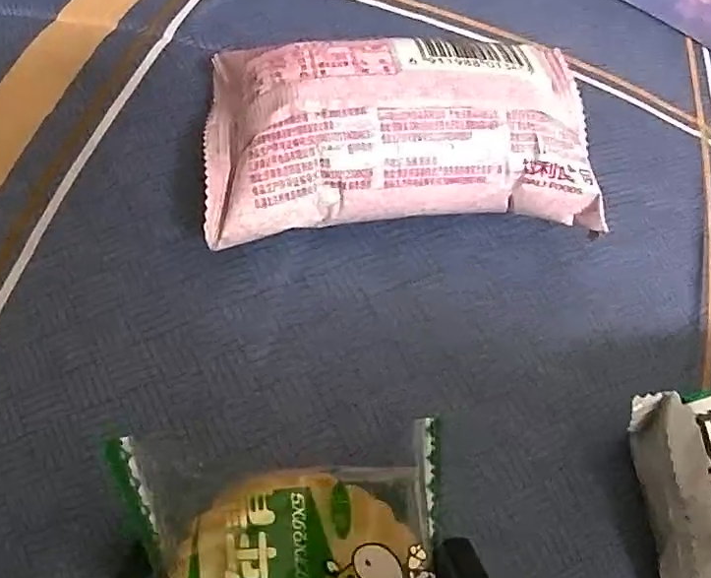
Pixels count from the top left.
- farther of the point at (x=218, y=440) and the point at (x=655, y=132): point at (x=655, y=132)
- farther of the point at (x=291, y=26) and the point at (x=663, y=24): point at (x=663, y=24)
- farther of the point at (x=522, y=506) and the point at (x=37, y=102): point at (x=37, y=102)
